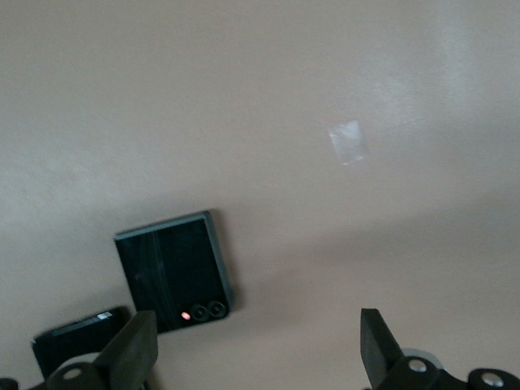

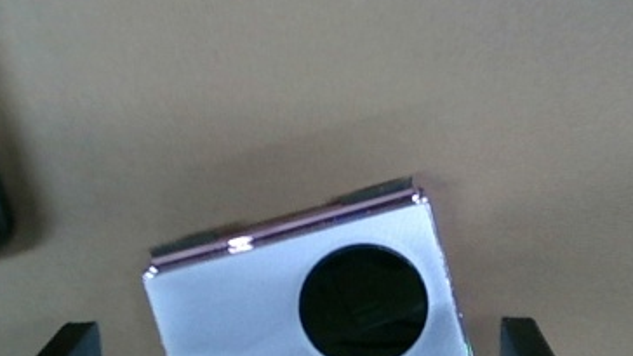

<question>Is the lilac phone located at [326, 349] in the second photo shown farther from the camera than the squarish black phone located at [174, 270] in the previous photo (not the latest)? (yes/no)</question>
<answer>no</answer>
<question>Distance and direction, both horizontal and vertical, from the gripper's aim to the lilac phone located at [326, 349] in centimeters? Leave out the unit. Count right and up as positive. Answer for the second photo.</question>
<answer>(0.5, -0.5)</answer>
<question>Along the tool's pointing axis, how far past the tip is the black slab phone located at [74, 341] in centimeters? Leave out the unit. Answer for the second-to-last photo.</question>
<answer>9.6</answer>
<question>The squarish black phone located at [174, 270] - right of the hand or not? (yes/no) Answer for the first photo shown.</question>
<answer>no</answer>
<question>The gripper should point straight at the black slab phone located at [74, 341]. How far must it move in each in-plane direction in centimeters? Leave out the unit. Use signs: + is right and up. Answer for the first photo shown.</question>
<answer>(-15.1, -6.7)</answer>
